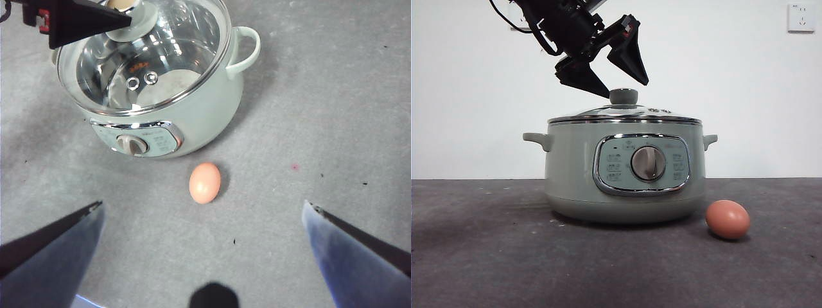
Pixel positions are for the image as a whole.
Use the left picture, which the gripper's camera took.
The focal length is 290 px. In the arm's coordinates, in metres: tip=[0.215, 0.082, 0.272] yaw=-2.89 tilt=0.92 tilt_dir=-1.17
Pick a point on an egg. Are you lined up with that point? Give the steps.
Egg: at (205, 182)
Spot straight below the gripper: (246, 281)
Gap right in the image ≈ -0.045 m
Gap up in the image ≈ 0.115 m
Image right, in the arm's axes = (cos(yaw), sin(yaw)) = (cos(-2.89), sin(-2.89)) = (-0.969, -0.249)
Image up, in the arm's axes = (-sin(yaw), cos(yaw)) = (0.249, -0.969)
Move = gap right × image right + gap up × image up = -0.045 × (-0.969, -0.249) + 0.115 × (0.249, -0.969) = (0.072, -0.100) m
Goal = tip + move = (0.215, 0.082) + (0.072, -0.100) = (0.287, -0.018) m
Length of the move = √(0.072² + (-0.100)²) = 0.123 m
Lined up (within 0.02 m)? 0.123 ≥ 0.02, so no
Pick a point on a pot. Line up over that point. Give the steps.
Pot: at (205, 116)
Spot straight below the gripper: (246, 281)
Gap right in the image ≈ -0.037 m
Gap up in the image ≈ 0.186 m
Image right, in the arm's axes = (cos(yaw), sin(yaw)) = (cos(-2.89), sin(-2.89)) = (-0.969, -0.249)
Image up, in the arm's axes = (-sin(yaw), cos(yaw)) = (0.249, -0.969)
Move = gap right × image right + gap up × image up = -0.037 × (-0.969, -0.249) + 0.186 × (0.249, -0.969) = (0.082, -0.171) m
Goal = tip + move = (0.215, 0.082) + (0.082, -0.171) = (0.297, -0.089) m
Length of the move = √(0.082² + (-0.171)²) = 0.190 m
Lined up to begin with (within 0.02 m)? 0.190 ≥ 0.02, so no
